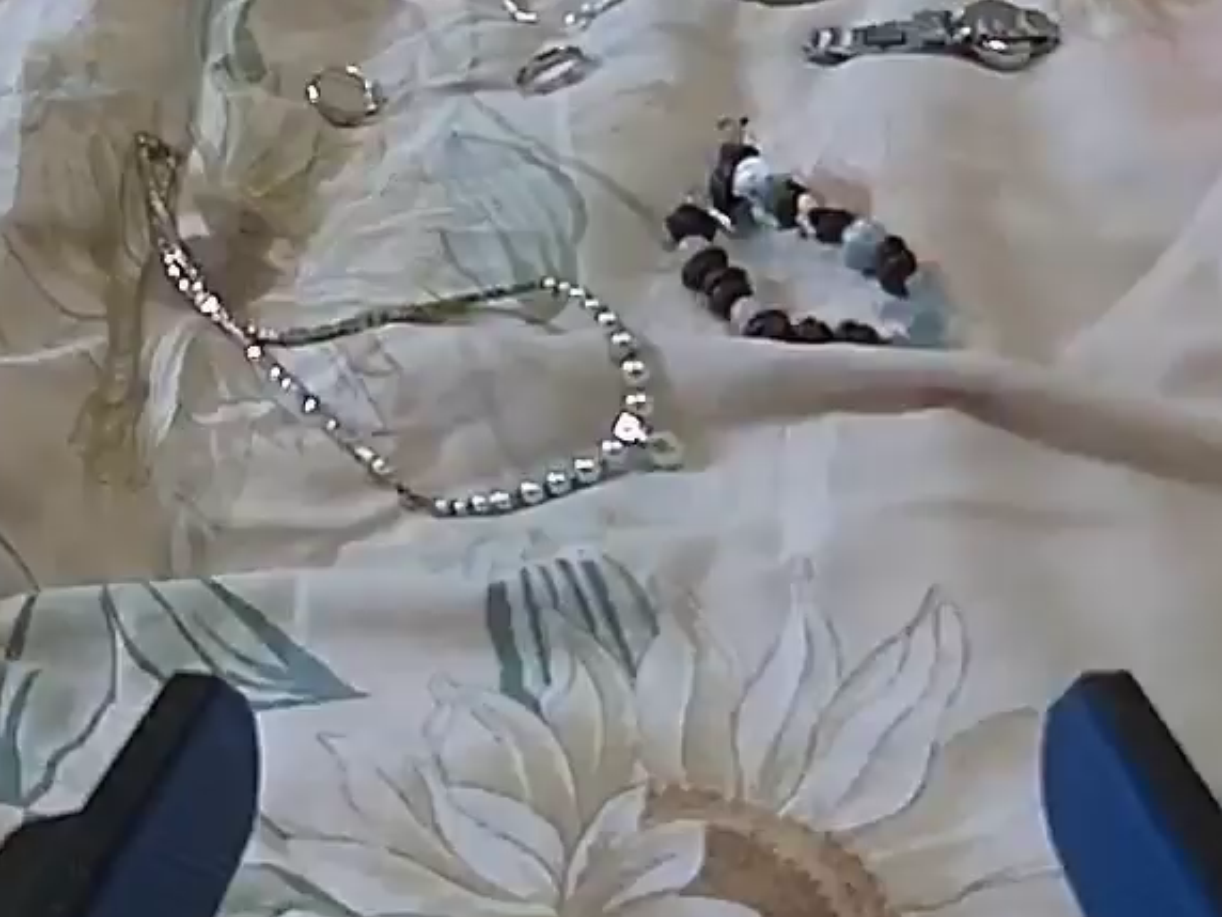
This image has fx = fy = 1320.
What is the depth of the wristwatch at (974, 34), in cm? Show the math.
True span ≈ 6.8 cm
Edges: (820, 29), (1059, 38)
Span in the image = sqrt((1059 - 820)^2 + (38 - 29)^2) = 239 px
Distance from the camera = focal length * true span / span in the image = 1320 * 6.8 / 239 = 37.6 cm
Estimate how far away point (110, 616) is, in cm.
23.4
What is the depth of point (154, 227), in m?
0.31
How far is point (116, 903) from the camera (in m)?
0.08
